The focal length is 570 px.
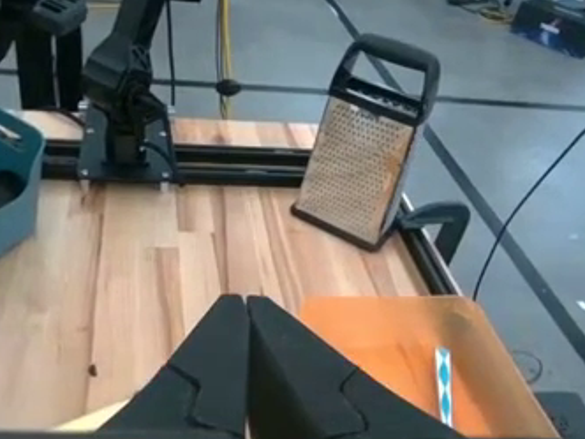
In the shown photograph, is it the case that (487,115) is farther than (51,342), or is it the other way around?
(487,115)

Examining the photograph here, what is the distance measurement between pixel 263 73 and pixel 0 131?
2650 mm

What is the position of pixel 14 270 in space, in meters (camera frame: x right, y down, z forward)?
(-0.309, 0.057, 0.596)

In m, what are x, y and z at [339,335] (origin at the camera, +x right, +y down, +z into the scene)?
(0.045, 0.119, 0.601)

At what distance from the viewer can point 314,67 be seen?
3.367m

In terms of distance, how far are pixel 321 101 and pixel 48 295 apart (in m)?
2.578

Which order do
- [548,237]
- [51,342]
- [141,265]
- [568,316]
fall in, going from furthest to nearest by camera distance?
[548,237], [568,316], [141,265], [51,342]

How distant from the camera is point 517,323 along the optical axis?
6.622 ft

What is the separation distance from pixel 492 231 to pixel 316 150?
182.2 centimetres

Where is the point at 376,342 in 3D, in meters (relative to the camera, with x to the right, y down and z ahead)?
(0.085, 0.130, 0.620)

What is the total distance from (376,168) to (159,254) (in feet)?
0.912

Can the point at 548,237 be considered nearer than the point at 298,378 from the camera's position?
No

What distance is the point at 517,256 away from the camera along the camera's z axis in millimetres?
2311

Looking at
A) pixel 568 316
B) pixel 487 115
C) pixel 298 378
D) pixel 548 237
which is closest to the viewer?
pixel 298 378

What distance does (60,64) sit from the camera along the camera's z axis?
1291 mm

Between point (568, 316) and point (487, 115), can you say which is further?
point (487, 115)

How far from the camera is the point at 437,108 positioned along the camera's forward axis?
3.214 metres

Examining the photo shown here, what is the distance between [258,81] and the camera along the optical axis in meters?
3.104

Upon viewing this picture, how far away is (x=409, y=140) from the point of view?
2.216 ft

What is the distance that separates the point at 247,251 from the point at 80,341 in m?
0.237

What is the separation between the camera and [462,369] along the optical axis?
612 millimetres

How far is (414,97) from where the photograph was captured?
26.42 inches

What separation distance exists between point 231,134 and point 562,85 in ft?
11.169
